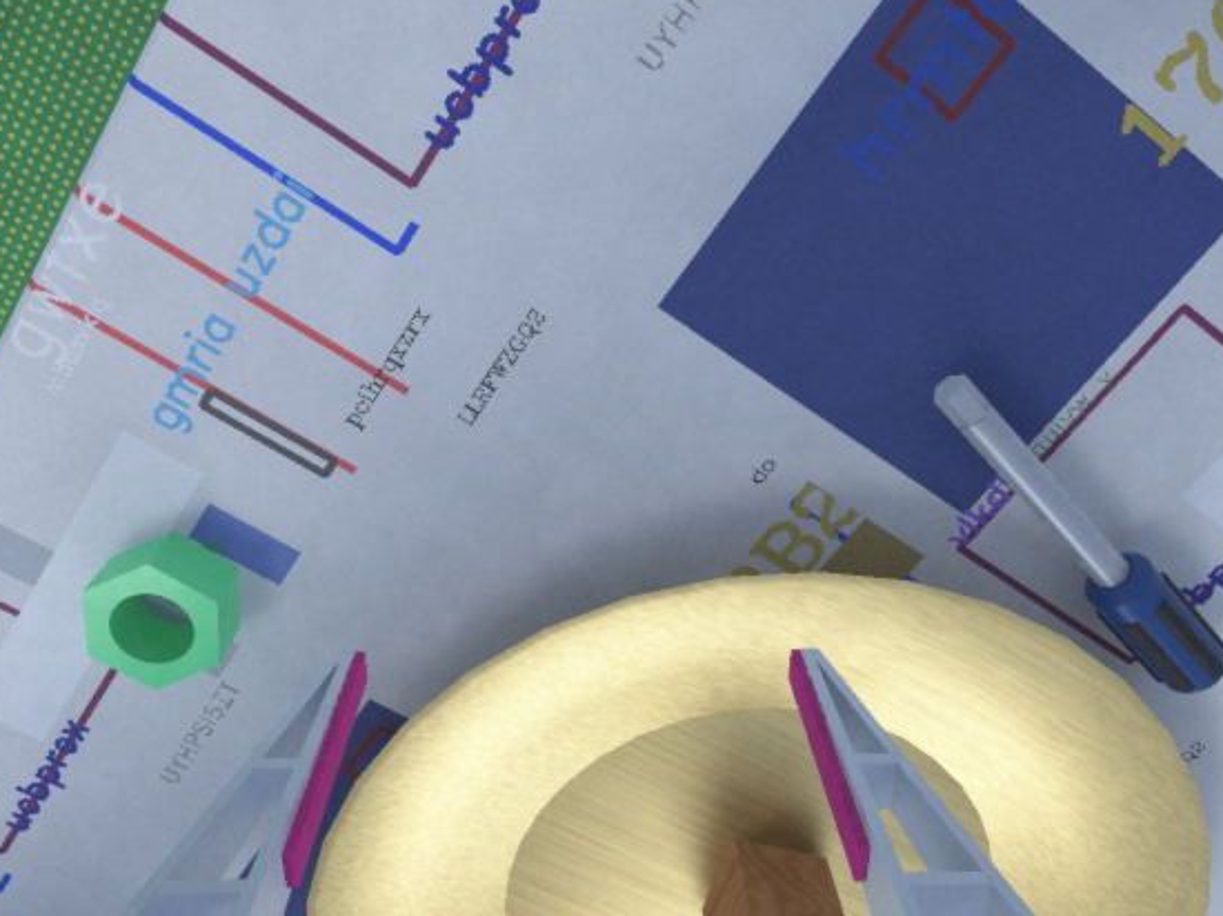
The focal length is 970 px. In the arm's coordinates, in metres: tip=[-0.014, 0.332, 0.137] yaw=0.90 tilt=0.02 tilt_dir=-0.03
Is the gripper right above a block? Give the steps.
Block: pixel (774, 903)
Spot straight below the gripper: (574, 409)
Offset right in the picture ≈ 0.056 m
Offset up in the picture ≈ -0.138 m
Picture right, in the arm's axes = (cos(yaw), sin(yaw)) = (cos(0.90), sin(0.90)) = (0.622, 0.783)
Picture up, in the arm's axes = (-sin(yaw), cos(yaw)) = (-0.783, 0.622)
Move = offset right * picture right + offset up * picture up = 0.056 * (0.622, 0.783) + (-0.138) * (-0.783, 0.622) = (0.143, -0.042) m
New position = tip + move = (-0.014, 0.332) + (0.143, -0.042) = (0.129, 0.290) m
Distance to move = sqrt(0.143^2 + (-0.042)^2) = 0.149 m
Lined up (within 0.02 m)? 0.149 >= 0.02, so no
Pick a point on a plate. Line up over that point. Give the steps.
Plate: pixel (708, 750)
Spot straight below the gripper: (574, 409)
Offset right in the picture ≈ 0.038 m
Offset up in the picture ≈ -0.103 m
Picture right, in the arm's axes = (cos(yaw), sin(yaw)) = (cos(0.90), sin(0.90)) = (0.622, 0.783)
Picture up, in the arm's axes = (-sin(yaw), cos(yaw)) = (-0.783, 0.622)
Move = offset right * picture right + offset up * picture up = 0.038 * (0.622, 0.783) + (-0.103) * (-0.783, 0.622) = (0.104, -0.034) m
New position = tip + move = (-0.014, 0.332) + (0.104, -0.034) = (0.090, 0.298) m
Distance to move = sqrt(0.104^2 + (-0.034)^2) = 0.109 m
Already lined up (within 0.02 m)? 0.109 >= 0.02, so no
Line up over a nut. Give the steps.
Nut: pixel (152, 636)
Spot straight below the gripper: (574, 409)
Offset right in the picture ≈ -0.109 m
Offset up in the picture ≈ -0.060 m
Picture right, in the arm's axes = (cos(yaw), sin(yaw)) = (cos(0.90), sin(0.90)) = (0.622, 0.783)
Picture up, in the arm's axes = (-sin(yaw), cos(yaw)) = (-0.783, 0.622)
Move = offset right * picture right + offset up * picture up = -0.109 * (0.622, 0.783) + (-0.060) * (-0.783, 0.622) = (-0.021, -0.123) m
New position = tip + move = (-0.014, 0.332) + (-0.021, -0.123) = (-0.035, 0.209) m
Distance to move = sqrt((-0.021)^2 + (-0.123)^2) = 0.125 m
Already lined up (within 0.02 m)? 0.125 >= 0.02, so no
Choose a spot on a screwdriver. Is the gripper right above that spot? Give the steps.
Screwdriver: pixel (1112, 576)
Spot straight below the gripper: (574, 409)
Offset right in the picture ≈ 0.136 m
Offset up in the picture ≈ -0.040 m
Picture right, in the arm's axes = (cos(yaw), sin(yaw)) = (cos(0.90), sin(0.90)) = (0.622, 0.783)
Picture up, in the arm's axes = (-sin(yaw), cos(yaw)) = (-0.783, 0.622)
Move = offset right * picture right + offset up * picture up = 0.136 * (0.622, 0.783) + (-0.040) * (-0.783, 0.622) = (0.116, 0.082) m
New position = tip + move = (-0.014, 0.332) + (0.116, 0.082) = (0.102, 0.414) m
Distance to move = sqrt(0.116^2 + 0.082^2) = 0.142 m
Lined up (within 0.02 m)? 0.142 >= 0.02, so no
